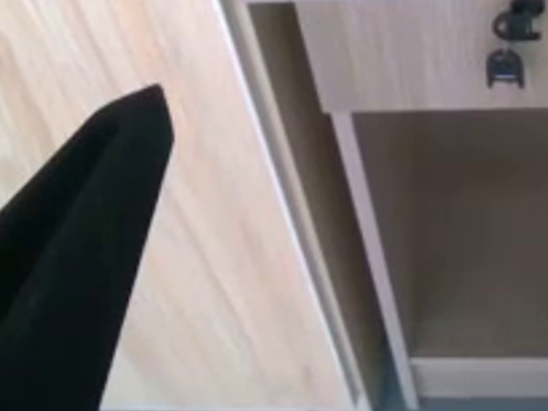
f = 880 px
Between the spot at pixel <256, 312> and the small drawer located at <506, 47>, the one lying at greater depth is the spot at pixel <256, 312>.
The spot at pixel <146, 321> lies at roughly 0.862 meters from the camera.
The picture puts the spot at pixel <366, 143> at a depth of 0.705 meters.
